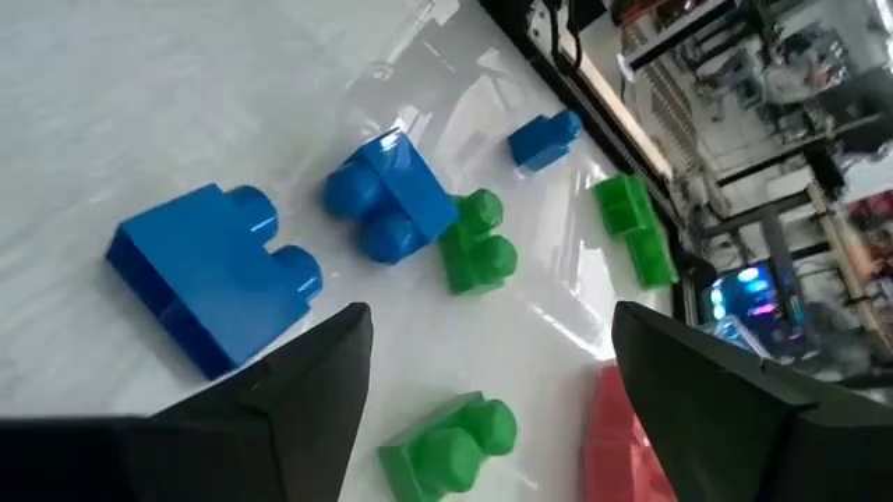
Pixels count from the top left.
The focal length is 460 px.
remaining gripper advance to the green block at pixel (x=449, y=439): 3 in
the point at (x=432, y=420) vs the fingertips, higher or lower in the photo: Lower
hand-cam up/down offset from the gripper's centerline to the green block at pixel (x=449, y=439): Down 4 in
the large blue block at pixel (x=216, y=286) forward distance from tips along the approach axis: 2 in
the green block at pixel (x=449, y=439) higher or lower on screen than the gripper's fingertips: Lower
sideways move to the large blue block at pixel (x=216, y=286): Left 4 in
